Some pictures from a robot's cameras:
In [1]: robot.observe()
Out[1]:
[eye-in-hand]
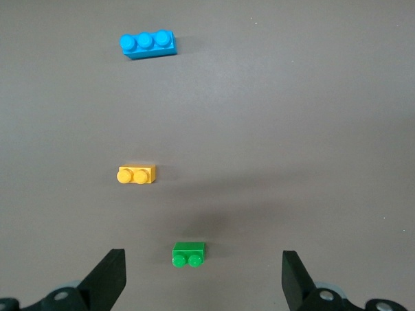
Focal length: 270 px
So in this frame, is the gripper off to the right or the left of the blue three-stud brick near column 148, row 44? right
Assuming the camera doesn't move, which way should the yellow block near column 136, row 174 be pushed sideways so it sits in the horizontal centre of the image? right
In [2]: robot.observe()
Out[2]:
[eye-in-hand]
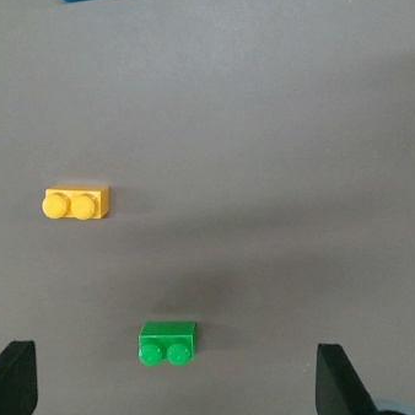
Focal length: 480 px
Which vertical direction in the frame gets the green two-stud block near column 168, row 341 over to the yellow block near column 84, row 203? up
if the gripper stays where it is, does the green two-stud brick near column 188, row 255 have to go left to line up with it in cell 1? no
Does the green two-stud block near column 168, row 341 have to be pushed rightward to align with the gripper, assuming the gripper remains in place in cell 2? yes
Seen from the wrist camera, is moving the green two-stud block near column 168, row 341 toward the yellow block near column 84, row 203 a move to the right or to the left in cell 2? left
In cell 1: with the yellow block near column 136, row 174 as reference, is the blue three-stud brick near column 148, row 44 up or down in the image up
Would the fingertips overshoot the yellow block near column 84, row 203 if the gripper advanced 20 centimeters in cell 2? no
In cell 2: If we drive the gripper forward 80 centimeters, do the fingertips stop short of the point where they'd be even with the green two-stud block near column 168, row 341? no
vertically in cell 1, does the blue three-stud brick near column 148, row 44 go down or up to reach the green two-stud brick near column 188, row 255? down
